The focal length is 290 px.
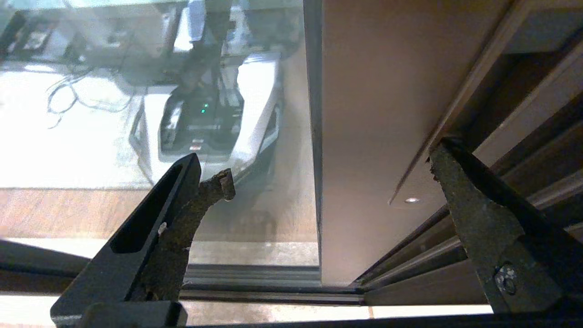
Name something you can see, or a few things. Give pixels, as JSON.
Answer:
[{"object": "glass balcony door", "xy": [364, 114]}]

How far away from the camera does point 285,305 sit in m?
0.986
